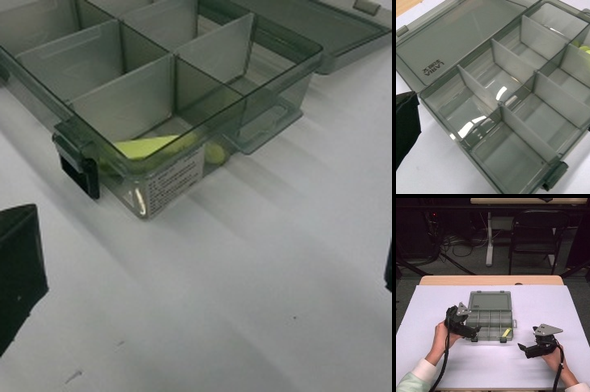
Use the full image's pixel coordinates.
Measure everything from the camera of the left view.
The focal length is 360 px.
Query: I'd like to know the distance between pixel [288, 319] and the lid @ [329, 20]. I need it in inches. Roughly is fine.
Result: about 10 inches
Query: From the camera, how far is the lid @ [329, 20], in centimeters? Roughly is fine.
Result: about 30 centimeters
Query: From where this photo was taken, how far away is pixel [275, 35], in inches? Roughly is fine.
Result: about 8 inches
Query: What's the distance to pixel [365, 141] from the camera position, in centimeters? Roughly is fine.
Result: about 21 centimeters
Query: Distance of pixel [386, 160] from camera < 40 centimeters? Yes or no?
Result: yes
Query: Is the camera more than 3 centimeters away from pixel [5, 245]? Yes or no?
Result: yes
